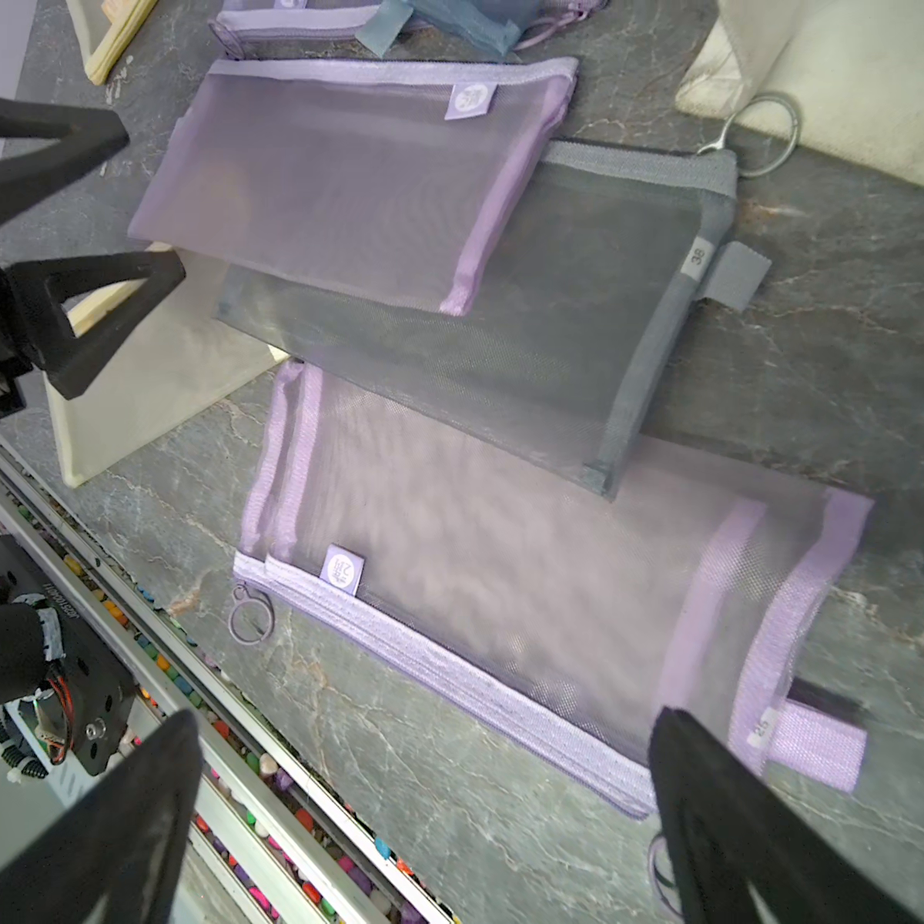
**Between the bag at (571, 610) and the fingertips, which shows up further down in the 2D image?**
In the 2D image, the fingertips appear further down.

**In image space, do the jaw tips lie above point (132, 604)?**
No.

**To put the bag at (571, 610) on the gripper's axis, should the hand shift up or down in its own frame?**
The gripper should go down.

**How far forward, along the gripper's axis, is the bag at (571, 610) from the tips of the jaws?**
The bag at (571, 610) is 9.6cm ahead.

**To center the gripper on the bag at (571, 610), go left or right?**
Right for the bag at (571, 610).

